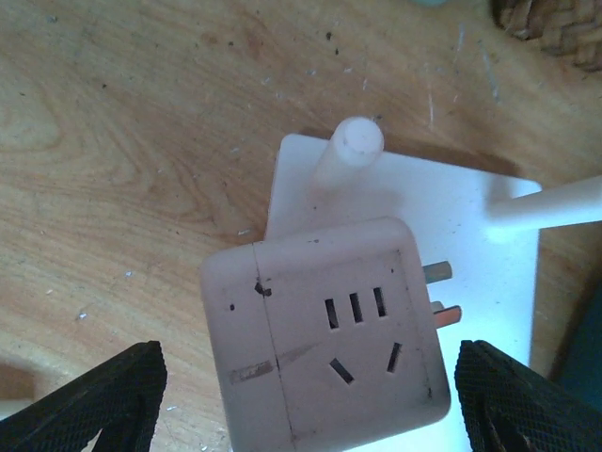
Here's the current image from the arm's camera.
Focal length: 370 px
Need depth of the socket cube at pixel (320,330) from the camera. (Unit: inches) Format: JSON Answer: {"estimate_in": 3.5}
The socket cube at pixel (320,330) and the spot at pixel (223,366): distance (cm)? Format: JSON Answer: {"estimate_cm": 2.4}
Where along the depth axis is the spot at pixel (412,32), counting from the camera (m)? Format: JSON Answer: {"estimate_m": 0.181}
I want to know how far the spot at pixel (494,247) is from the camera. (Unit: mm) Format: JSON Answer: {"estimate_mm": 159}
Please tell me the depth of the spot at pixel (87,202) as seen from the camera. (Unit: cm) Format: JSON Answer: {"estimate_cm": 15.4}
